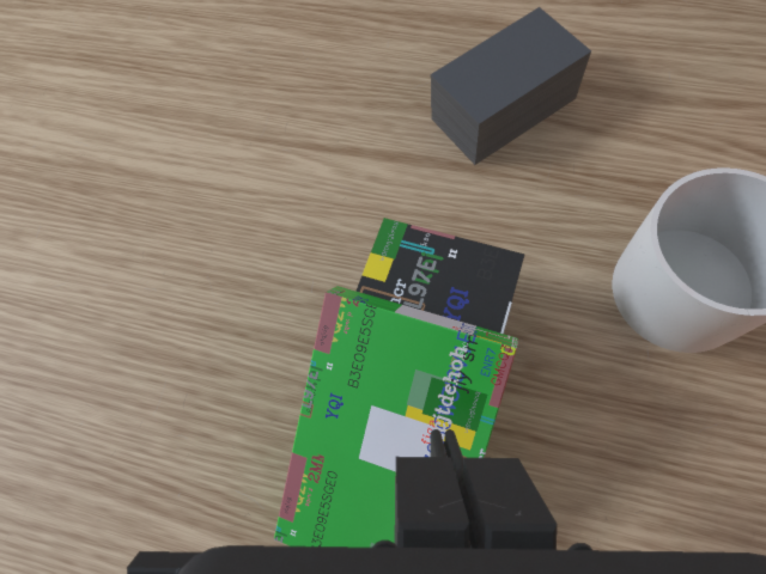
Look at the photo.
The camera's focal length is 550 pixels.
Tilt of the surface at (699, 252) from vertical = 90°
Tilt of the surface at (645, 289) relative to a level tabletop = 89°
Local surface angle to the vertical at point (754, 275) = 3°
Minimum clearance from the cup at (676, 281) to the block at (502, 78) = 8cm
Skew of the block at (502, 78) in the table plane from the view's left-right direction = 35°
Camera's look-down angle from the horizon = 67°
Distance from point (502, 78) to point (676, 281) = 13cm
